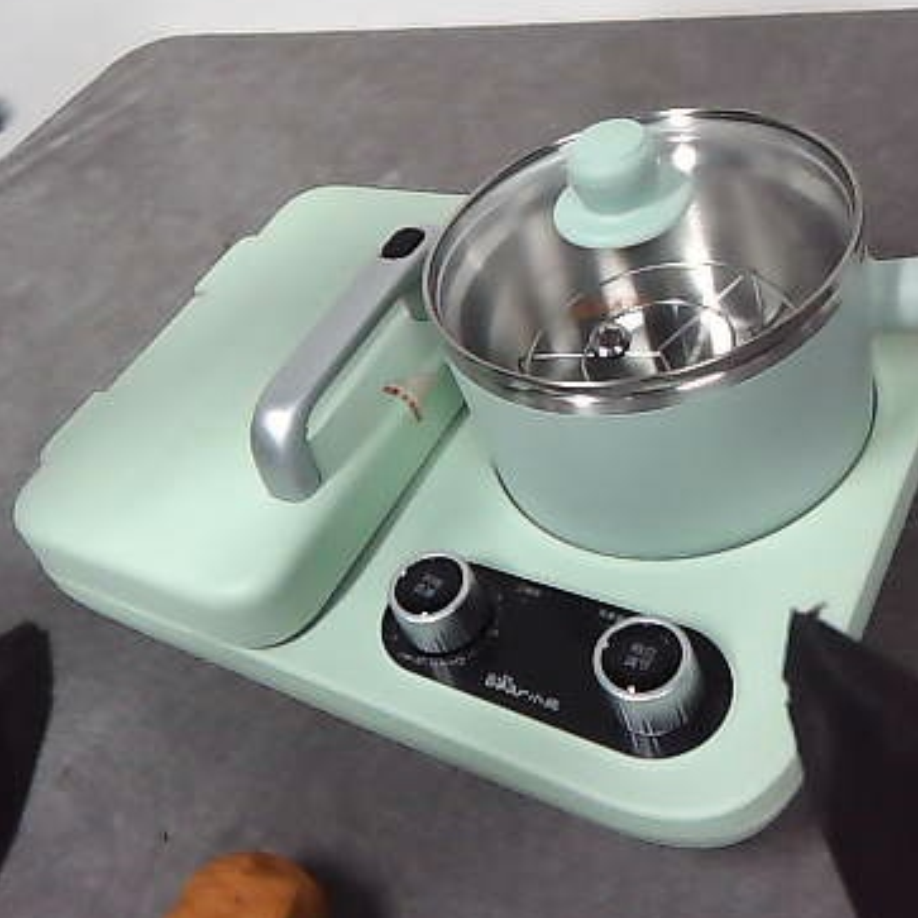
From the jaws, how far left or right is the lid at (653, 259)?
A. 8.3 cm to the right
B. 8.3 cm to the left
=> A. 8.3 cm to the right
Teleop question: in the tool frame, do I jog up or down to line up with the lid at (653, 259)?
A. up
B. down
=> B. down
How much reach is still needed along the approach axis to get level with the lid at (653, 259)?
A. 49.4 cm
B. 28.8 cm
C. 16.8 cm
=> B. 28.8 cm
